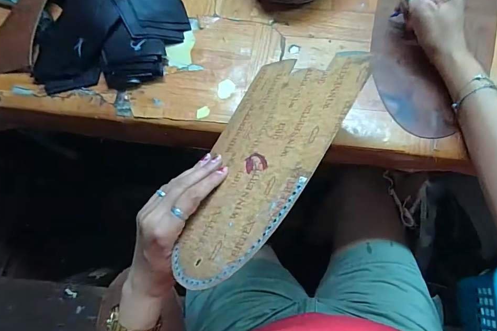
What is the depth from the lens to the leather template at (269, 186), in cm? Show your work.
Edges: (337, 53), (196, 291)
Actual span across the view ≈ 28.0 cm
Apparent span = √((337 - 196)² + (291 - 53)²) = 277 px
Focal length ≈ 330 px
Depth = focal length × actual span / apparent span = 330 × 28.0 / 277 = 33.4 cm
